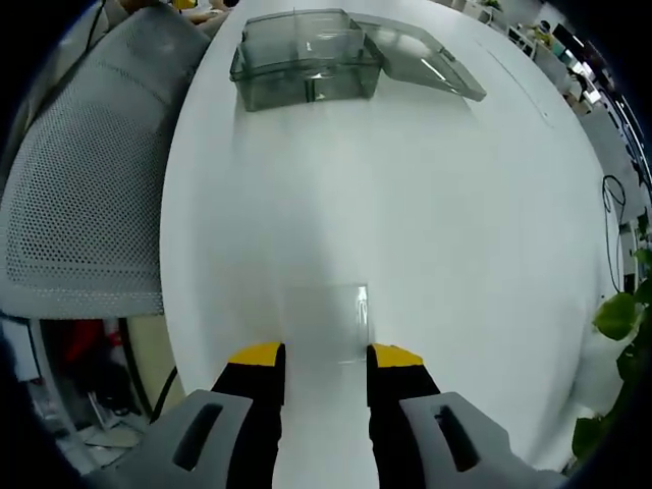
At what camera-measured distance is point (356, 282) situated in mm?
128

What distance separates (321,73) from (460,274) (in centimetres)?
17.5

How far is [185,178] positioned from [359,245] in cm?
14.5

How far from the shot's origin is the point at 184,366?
115mm

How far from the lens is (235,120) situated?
150 mm

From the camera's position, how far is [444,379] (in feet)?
0.380

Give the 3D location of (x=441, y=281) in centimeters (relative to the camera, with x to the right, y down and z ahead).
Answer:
(7.7, 2.2, 12.8)

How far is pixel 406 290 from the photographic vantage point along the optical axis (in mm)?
127

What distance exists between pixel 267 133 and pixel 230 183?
0.049 m

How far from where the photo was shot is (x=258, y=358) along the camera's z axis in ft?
0.284

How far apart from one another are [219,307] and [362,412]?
0.386 feet

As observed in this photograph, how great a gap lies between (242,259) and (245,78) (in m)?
0.129

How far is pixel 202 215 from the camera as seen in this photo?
13.5 centimetres

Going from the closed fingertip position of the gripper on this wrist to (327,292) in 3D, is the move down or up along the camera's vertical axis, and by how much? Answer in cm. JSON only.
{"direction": "up", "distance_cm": 3.6}

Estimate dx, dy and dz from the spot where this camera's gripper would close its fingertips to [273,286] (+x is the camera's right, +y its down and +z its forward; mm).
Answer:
(-36, -39, 2)

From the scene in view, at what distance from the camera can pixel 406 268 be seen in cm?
13.0

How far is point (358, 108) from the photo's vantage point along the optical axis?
153 mm

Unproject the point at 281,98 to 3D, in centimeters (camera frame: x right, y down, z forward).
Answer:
(-3.6, -12.2, 14.0)

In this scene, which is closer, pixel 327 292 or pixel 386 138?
pixel 327 292

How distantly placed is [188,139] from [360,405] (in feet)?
0.832

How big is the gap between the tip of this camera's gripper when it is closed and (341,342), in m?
0.008

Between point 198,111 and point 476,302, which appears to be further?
point 198,111

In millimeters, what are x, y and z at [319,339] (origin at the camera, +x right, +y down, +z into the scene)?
(-4, 54, 122)

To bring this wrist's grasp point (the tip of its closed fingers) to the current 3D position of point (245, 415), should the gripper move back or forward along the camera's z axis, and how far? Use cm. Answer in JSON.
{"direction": "back", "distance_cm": 7.7}

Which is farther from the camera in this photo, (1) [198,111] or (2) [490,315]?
(1) [198,111]
